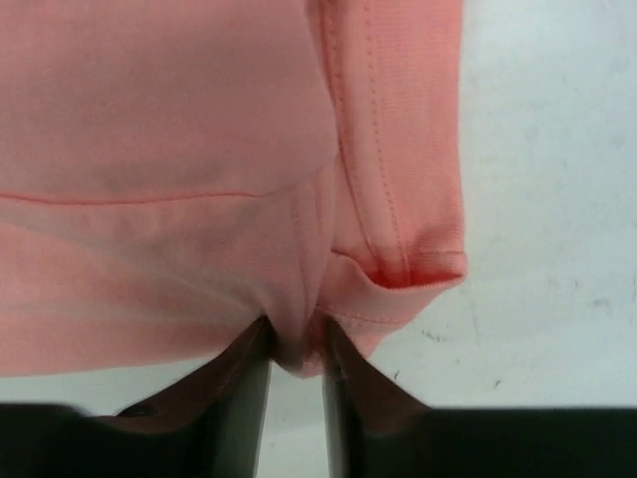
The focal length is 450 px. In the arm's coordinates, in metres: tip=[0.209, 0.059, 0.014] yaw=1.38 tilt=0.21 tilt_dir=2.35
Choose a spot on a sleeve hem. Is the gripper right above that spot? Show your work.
Sleeve hem: at (407, 269)
Going straight down, the gripper lands at: (296, 331)
Offset right in the picture ≈ 0.032 m
Offset up in the picture ≈ 0.029 m
Picture right, in the arm's axes = (cos(yaw), sin(yaw)) = (cos(1.38), sin(1.38)) = (0.190, 0.982)
Picture up, in the arm's axes = (-sin(yaw), cos(yaw)) = (-0.982, 0.190)
Move = offset right × picture right + offset up × picture up = 0.032 × (0.190, 0.982) + 0.029 × (-0.982, 0.190) = (-0.022, 0.037) m
Goal = tip + move = (0.209, 0.059) + (-0.022, 0.037) = (0.187, 0.096) m
Length of the move = √((-0.022)² + 0.037²) = 0.043 m
Lined up (within 0.02 m)? 0.043 ≥ 0.02, so no
